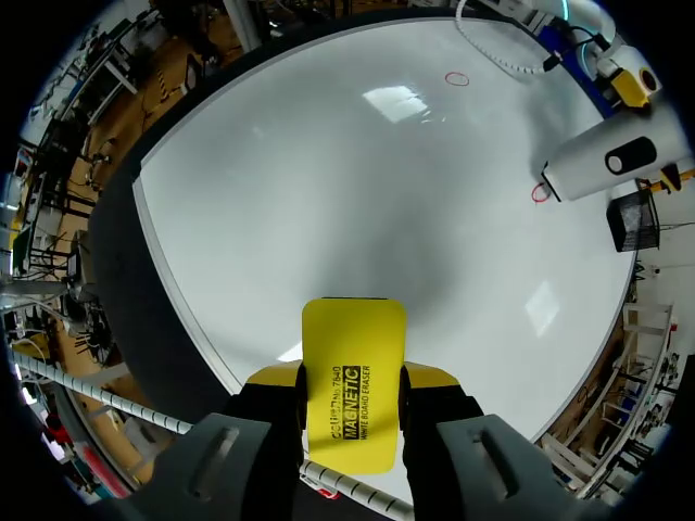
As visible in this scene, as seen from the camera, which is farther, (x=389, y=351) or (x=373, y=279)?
(x=373, y=279)

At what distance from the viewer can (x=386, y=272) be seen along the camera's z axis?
16.7cm

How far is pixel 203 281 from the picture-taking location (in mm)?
164

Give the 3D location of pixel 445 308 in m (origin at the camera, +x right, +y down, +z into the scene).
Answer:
(0.072, 0.034, 0.166)

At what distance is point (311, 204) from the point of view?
0.17m

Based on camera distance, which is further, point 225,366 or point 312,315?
point 225,366

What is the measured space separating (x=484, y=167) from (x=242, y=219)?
0.22 meters

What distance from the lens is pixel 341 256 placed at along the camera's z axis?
16.7cm

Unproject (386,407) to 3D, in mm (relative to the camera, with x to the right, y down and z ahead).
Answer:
(15, 65, 90)

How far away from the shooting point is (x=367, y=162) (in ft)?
0.56

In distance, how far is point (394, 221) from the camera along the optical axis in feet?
0.55

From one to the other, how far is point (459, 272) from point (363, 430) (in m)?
0.13

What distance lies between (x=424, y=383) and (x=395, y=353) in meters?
0.02

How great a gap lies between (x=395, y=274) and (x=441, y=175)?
0.304ft

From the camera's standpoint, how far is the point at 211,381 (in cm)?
15.9

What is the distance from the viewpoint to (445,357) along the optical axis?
0.16 metres

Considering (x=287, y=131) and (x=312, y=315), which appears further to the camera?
(x=287, y=131)

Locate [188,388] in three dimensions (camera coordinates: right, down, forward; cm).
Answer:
(-16.2, 12.1, 15.8)

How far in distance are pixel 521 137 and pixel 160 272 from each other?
41.0 cm

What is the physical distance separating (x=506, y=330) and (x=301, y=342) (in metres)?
0.18

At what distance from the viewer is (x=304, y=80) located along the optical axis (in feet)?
0.58
